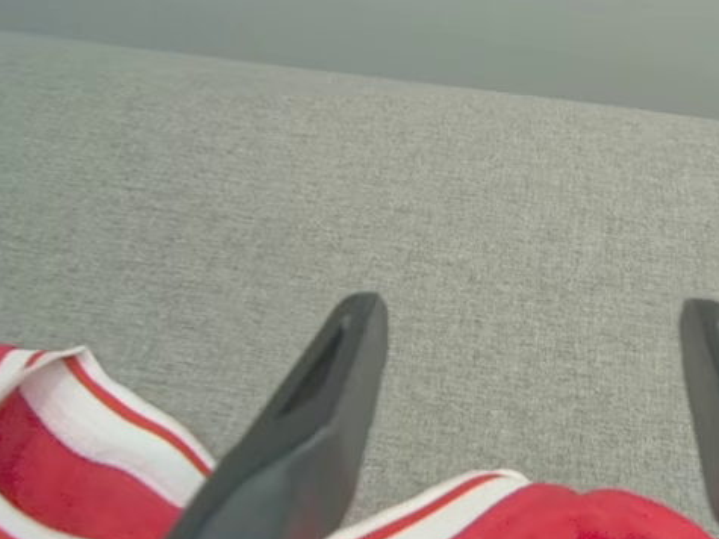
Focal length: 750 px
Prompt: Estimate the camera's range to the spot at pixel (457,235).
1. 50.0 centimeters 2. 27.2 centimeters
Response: 2

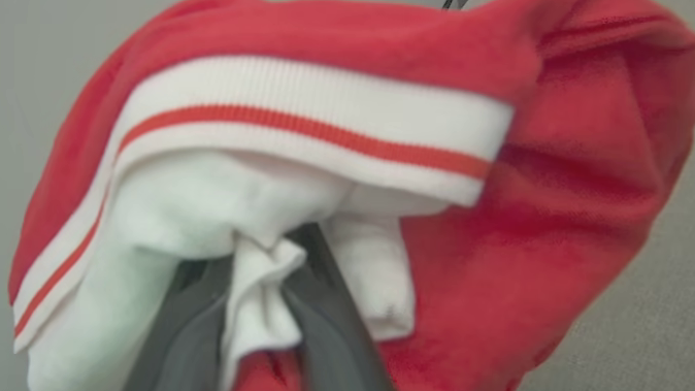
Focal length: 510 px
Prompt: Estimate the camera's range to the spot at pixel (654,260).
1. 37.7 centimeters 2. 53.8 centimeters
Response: 1

